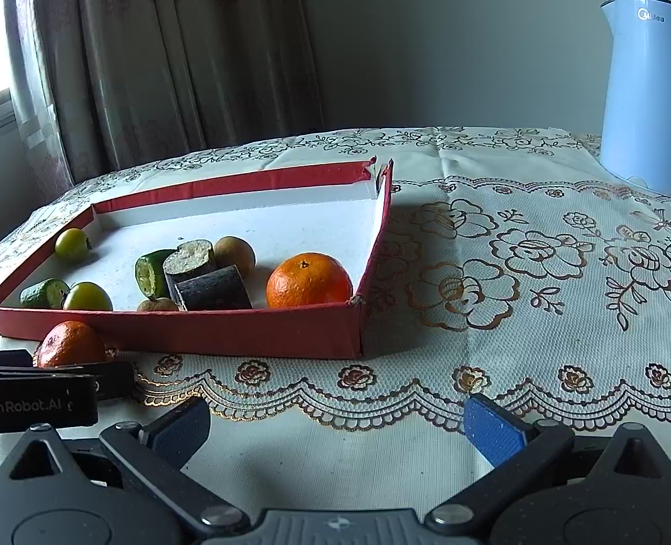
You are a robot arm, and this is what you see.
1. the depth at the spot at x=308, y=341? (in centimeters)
18.1
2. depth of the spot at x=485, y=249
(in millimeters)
252
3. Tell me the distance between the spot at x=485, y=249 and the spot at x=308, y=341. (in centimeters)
14.2
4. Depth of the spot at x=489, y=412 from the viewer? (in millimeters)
107
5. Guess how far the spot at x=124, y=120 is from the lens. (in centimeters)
72.6
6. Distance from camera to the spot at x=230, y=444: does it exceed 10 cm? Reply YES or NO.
YES
